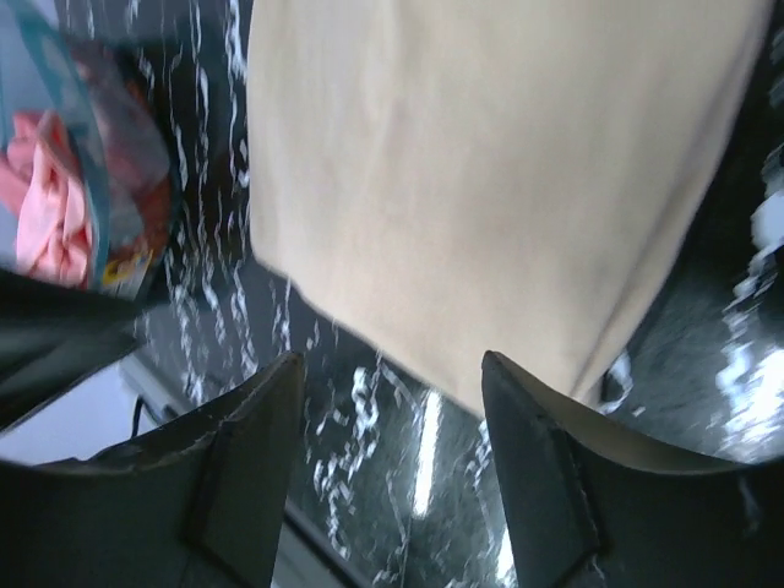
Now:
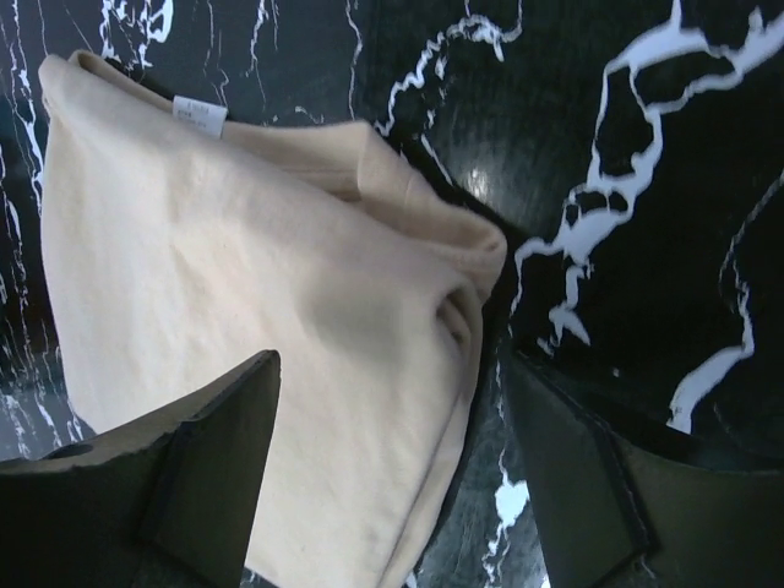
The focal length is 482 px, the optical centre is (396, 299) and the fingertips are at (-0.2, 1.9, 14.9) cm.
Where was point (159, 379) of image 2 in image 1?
[356, 164]
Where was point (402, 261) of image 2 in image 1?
out of view
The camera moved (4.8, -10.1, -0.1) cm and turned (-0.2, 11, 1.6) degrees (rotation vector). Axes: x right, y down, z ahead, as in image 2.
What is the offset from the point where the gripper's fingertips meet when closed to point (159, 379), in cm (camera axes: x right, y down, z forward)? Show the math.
In image 1: (356, 164)
Lens distortion: small
Corrected for the turn = (356, 164) rotated by (0.2, -11, -1.6) degrees = (256, 160)
Shift in y = 160 − 379 = -219 px
Pixels from centre = 160 − 299 = -139 px
Depth = (focal length × move down − pixels from centre × move ahead) ÷ shift = (482 × (-10.1) − (-139) × (-0.1)) ÷ (-219) = (-4868.2 − 13.9) ÷ (-219) = -4882.1 ÷ (-219) = 22.3 cm
Right of the camera = (x − centre x) × depth ÷ focal length = (159 − 396) × 22.3 ÷ 482 = -11.0 cm
Down from the camera = (y − centre y) × depth ÷ focal length = (379 − 299) × 22.3 ÷ 482 = 3.7 cm
From the fingertips = (right, down, depth) − fingertips = (-11.0, 3.7, 22.3) − (-0.2, 1.9, 14.9) = (-10.8, 1.8, 7.4) cm
Would closing now pinch that exact spot? no
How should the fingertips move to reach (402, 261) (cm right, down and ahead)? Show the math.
In image 1: out of view, so can't triangulate
Depth ≈ 13.3 cm
Right of the camera = (x − centre x) × depth ÷ focal length = (402 − 396) × 13.3 ÷ 482 = 0.2 cm
Down from the camera = (y − centre y) × depth ÷ focal length = (261 − 299) × 13.3 ÷ 482 = -1.0 cm
From the fingertips = (right, down, depth) − fingertips = (0.2, -1.0, 13.3) − (-0.2, 1.9, 14.9) = (0.4, -2.9, -1.6) cm
Would closing now pinch that exact spot? no
